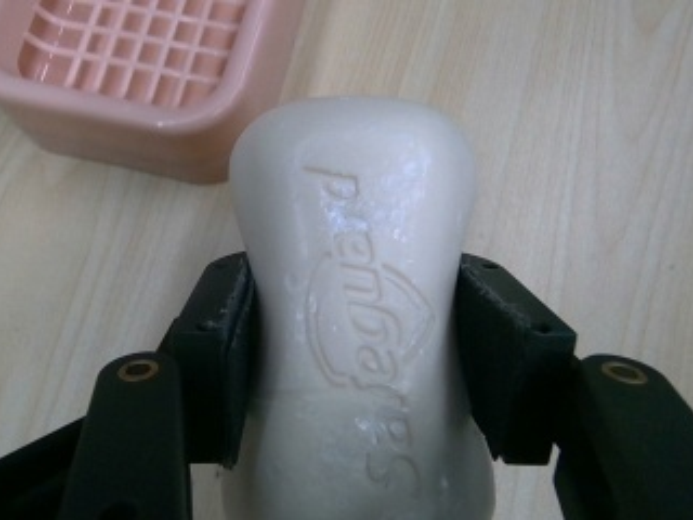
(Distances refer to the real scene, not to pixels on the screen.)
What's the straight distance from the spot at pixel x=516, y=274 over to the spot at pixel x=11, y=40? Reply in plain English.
The 3D distance between the spot at pixel x=516, y=274 and the spot at pixel x=11, y=40 comes to 16.9 cm.
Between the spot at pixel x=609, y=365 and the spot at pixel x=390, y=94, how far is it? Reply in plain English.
As the crow flies, the spot at pixel x=390, y=94 to the spot at pixel x=609, y=365 is 11.9 cm.
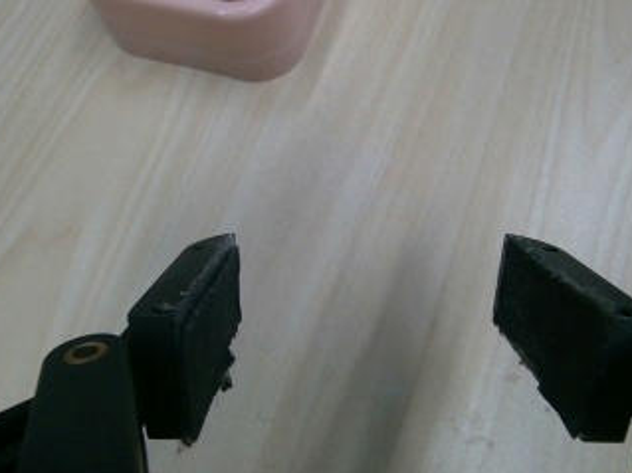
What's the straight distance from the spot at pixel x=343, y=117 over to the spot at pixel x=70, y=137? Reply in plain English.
The 3D distance between the spot at pixel x=343, y=117 and the spot at pixel x=70, y=137 comes to 10.9 cm.
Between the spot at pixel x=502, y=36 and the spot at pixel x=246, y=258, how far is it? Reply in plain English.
As the crow flies, the spot at pixel x=246, y=258 to the spot at pixel x=502, y=36 is 13.4 cm.
